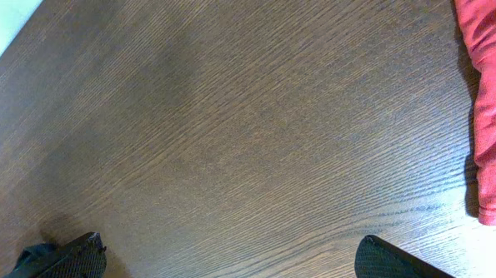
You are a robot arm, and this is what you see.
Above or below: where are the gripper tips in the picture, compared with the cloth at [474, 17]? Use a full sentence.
The gripper tips appear below the cloth at [474, 17] in the picture.
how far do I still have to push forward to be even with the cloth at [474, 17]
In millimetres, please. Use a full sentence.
Depth-wise, along the approach, the cloth at [474, 17] lies in front of the fingers by 151 millimetres.
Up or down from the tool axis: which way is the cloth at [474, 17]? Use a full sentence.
For pointing at the cloth at [474, 17], the required vertical shift in the gripper's frame is up.
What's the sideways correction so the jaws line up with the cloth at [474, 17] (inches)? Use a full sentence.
Taken left-right from the claw, the cloth at [474, 17] is located 7.1 inches to the right.
